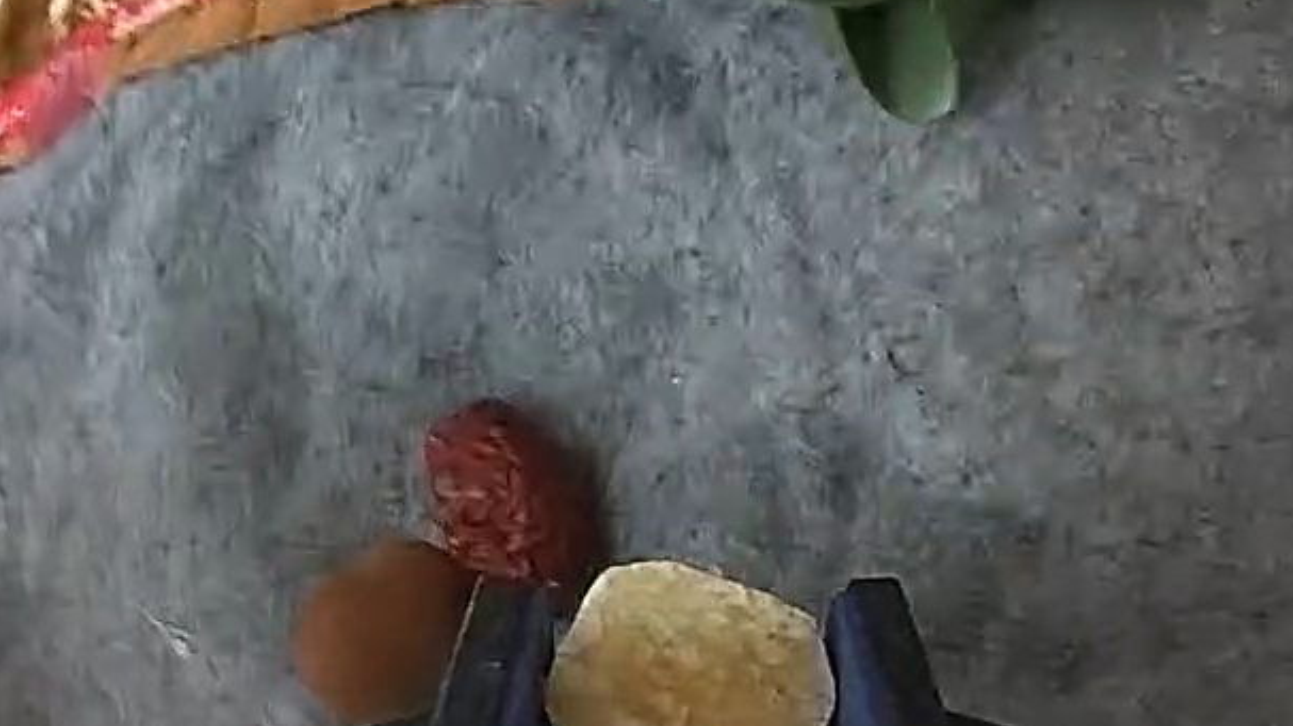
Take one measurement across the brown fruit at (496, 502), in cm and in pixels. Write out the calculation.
True size ≈ 2.1 cm
Opposite edges: (436, 515), (592, 484)
Size in the image = √((592 − 436)² + (515 − 484)²) = 159 px
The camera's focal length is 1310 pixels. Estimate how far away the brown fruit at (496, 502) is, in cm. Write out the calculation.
Depth = focal length × true size / size in the image = 1310 × 2.1 / 159 = 17.3 cm
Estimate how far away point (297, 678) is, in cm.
18.1
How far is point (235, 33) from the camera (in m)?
0.21
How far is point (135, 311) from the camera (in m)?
0.21
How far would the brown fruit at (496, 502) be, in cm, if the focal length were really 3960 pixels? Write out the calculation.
Depth = focal length × true size / size in the image = 3960 × 2.1 / 159 = 52.3 cm
